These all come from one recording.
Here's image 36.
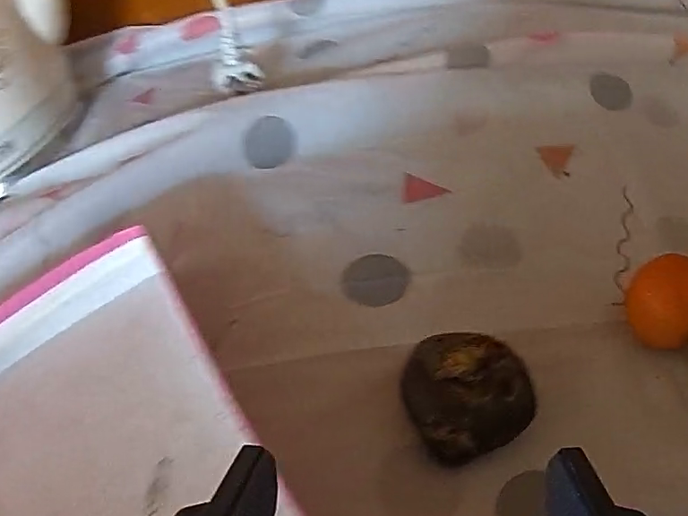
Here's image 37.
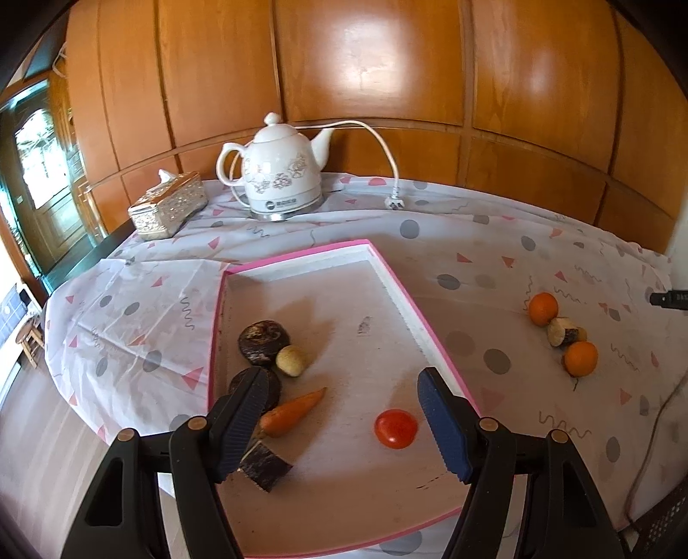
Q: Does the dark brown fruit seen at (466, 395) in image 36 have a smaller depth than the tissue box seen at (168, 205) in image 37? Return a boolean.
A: true
